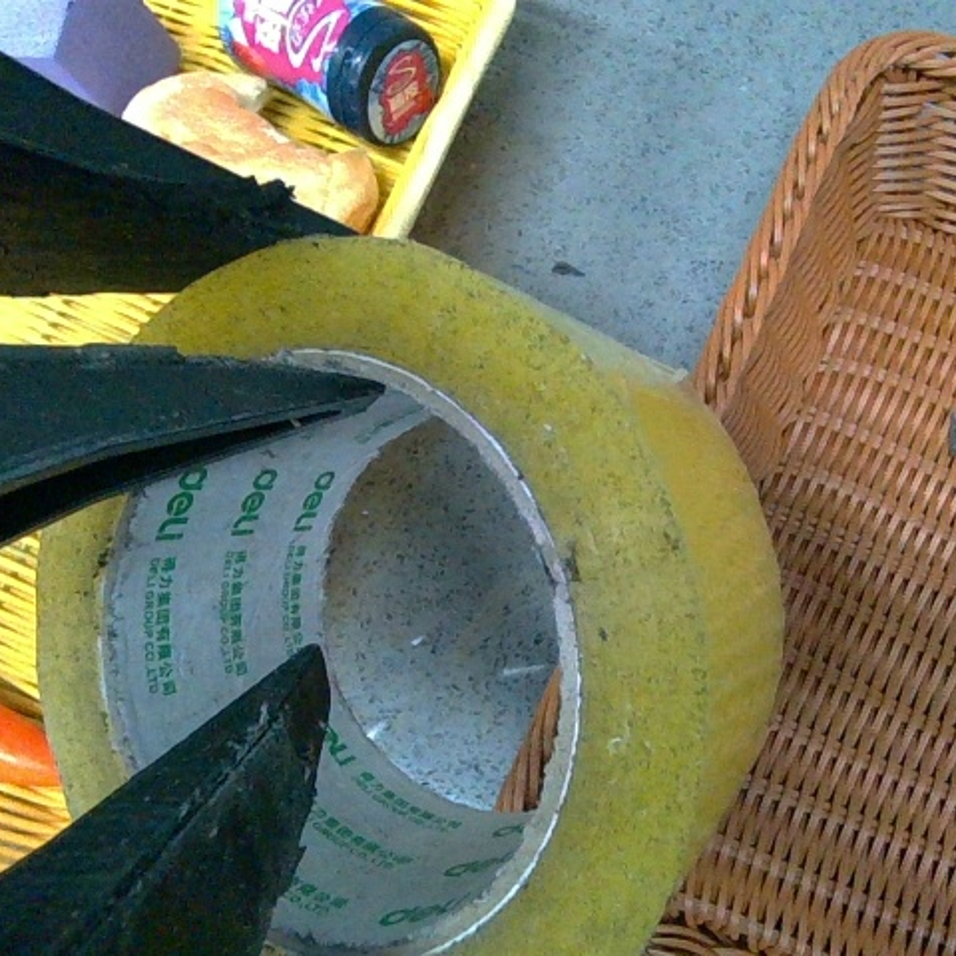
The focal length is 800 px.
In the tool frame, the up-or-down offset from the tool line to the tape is 2.4 cm up.
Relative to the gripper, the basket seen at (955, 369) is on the right.
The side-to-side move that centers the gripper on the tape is 0.6 cm left.
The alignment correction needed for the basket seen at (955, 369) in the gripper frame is 13.2 cm right and 3.9 cm down.
